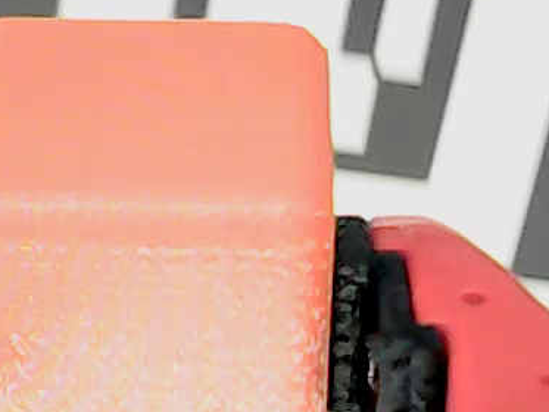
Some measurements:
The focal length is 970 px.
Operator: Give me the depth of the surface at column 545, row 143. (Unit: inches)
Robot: 4.8
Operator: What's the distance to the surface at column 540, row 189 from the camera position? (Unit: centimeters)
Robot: 12.3
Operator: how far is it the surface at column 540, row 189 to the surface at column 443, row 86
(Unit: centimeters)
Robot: 1.9
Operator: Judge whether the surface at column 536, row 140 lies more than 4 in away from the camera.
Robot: yes
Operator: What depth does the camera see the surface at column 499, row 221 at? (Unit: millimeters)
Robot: 125
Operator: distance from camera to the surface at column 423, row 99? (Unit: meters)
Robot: 0.119
